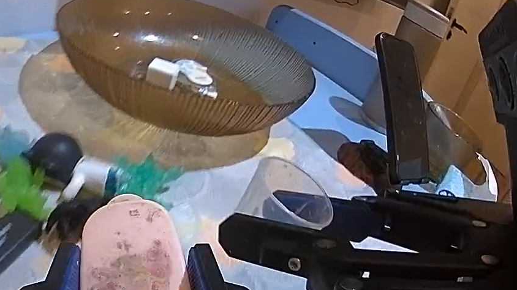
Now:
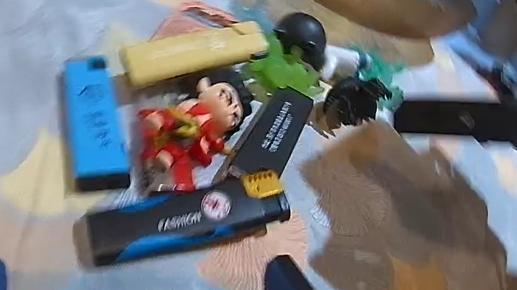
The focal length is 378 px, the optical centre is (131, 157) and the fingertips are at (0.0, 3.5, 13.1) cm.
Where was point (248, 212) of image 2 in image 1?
out of view
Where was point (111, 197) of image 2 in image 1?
out of view
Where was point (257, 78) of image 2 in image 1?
[2, 199]
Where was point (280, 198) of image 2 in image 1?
out of view
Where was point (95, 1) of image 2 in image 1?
out of view
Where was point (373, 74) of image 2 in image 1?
[131, 187]
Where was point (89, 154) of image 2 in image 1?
out of view
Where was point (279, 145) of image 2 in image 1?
out of view
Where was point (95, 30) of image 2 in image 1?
out of view
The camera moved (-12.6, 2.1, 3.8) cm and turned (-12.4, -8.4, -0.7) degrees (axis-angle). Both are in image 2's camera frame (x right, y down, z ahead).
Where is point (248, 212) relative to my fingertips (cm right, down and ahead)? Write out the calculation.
Match in image 1: out of view, so can't triangulate
Estimated depth ≈ 14.0 cm
Right of the camera ≈ 4.5 cm
Down from the camera ≈ 2.1 cm
From the fingertips = (right, down, depth) - fingertips = (4.5, 2.1, 14.0) - (0.0, 3.5, 13.1) = (4.5, -1.4, 0.9) cm
If I closed now, would that point be between the fingertips? maybe
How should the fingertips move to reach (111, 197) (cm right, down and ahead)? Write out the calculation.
Match in image 1: out of view, so can't triangulate
Estimated depth ≈ 16.1 cm
Right of the camera = (x - centre x) · depth / focal length = (111 - 131) · 16.1 / 378 = -0.9 cm
Down from the camera = (y - centre y) · depth / focal length = (197 - 157) · 16.1 / 378 = 1.7 cm
From the fingertips = (right, down, depth) - fingertips = (-0.9, 1.7, 16.1) - (0.0, 3.5, 13.1) = (-0.9, -1.8, 3.0) cm
If I closed now, would that point be between the fingertips? no
